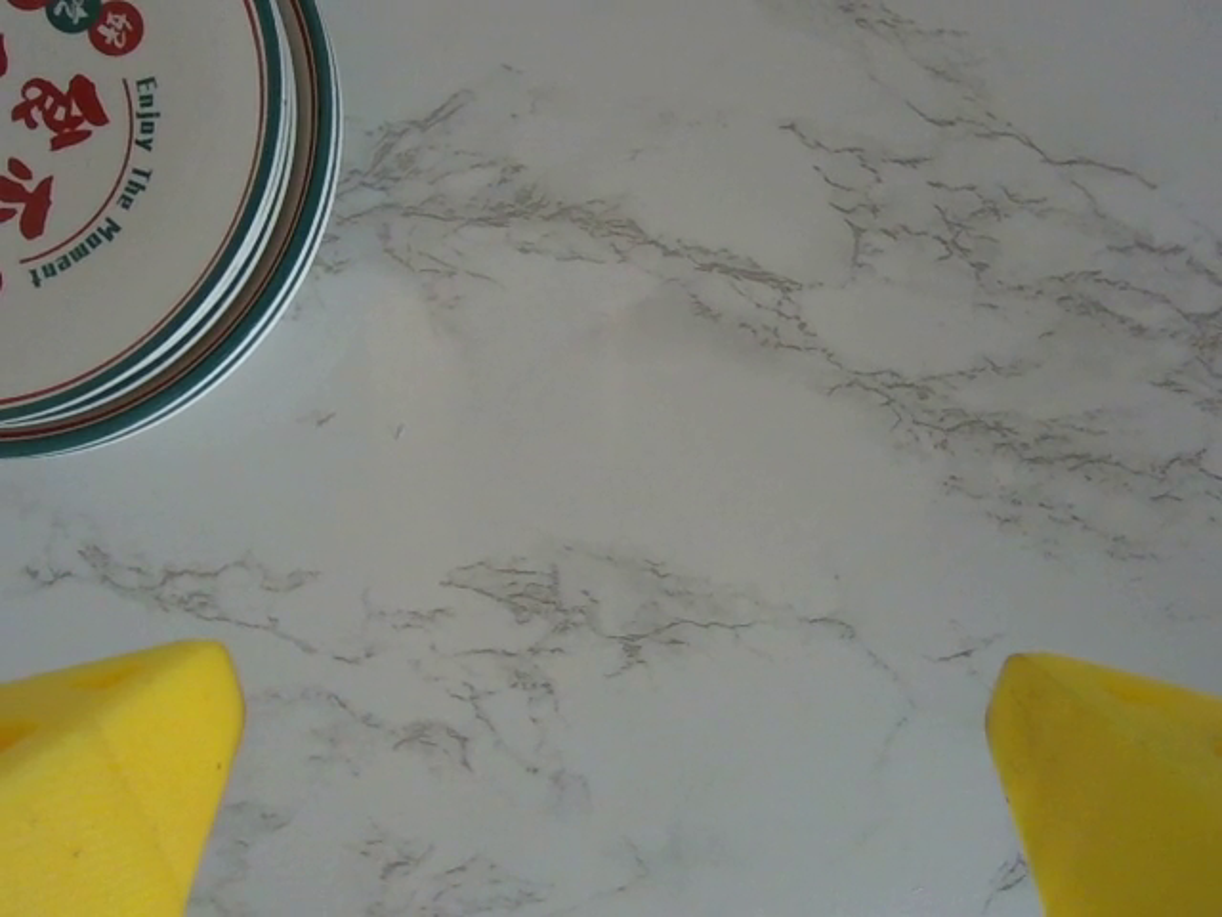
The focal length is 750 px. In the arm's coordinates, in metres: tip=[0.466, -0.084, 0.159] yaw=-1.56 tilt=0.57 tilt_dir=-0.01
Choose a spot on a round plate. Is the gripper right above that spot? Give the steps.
Round plate: pixel (142, 104)
Going straight down, the gripper lands at: (613, 572)
Offset right in the picture ≈ -0.140 m
Offset up in the picture ≈ 0.138 m
Picture right, in the arm's axes = (cos(yaw), sin(yaw)) = (cos(-1.56), sin(-1.56)) = (0.011, -1.000)
Picture up, in the arm's axes = (-sin(yaw), cos(yaw)) = (1.000, 0.011)
Move = offset right * picture right + offset up * picture up = -0.140 * (0.011, -1.000) + 0.138 * (1.000, 0.011) = (0.136, 0.142) m
New position = tip + move = (0.466, -0.084) + (0.136, 0.142) = (0.602, 0.058) m
Distance to move = sqrt(0.136^2 + 0.142^2) = 0.197 m
Lined up (within 0.02 m)? 0.197 >= 0.02, so no
